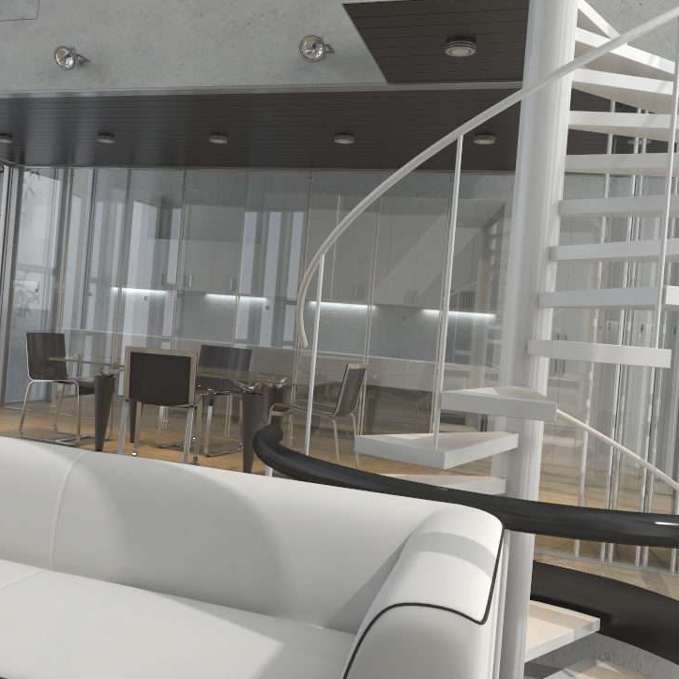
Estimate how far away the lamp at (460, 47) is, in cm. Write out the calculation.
Edges: (445, 48), (475, 48)
True span ~ 15.8 cm
Apparent span = 475 - 445 = 30 px
Focal length ~ 830 px
Depth = focal length * true span / apparent span = 830 * 15.8 / 30 = 437.1 cm
